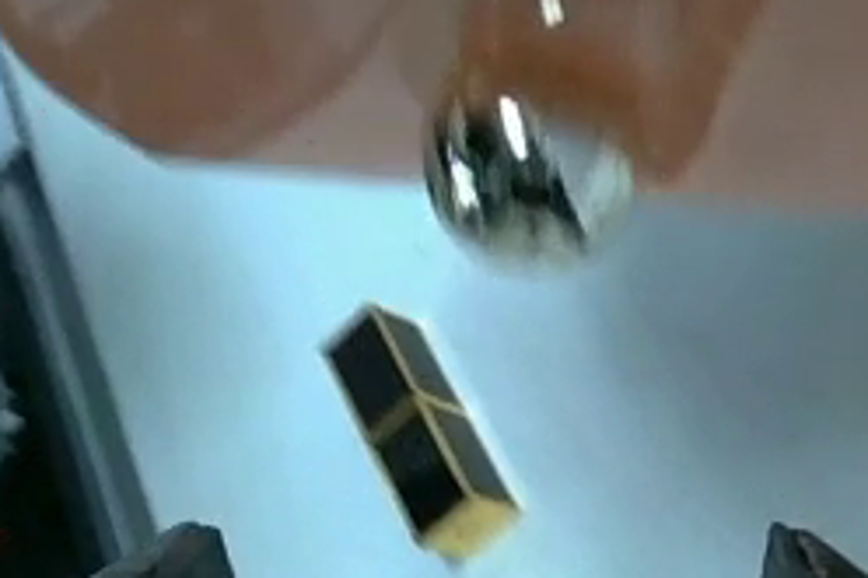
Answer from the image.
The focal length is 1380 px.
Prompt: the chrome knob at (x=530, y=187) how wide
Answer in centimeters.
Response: 2.1 centimeters

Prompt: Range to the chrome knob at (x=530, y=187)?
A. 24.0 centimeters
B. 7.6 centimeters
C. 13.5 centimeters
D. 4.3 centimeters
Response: C

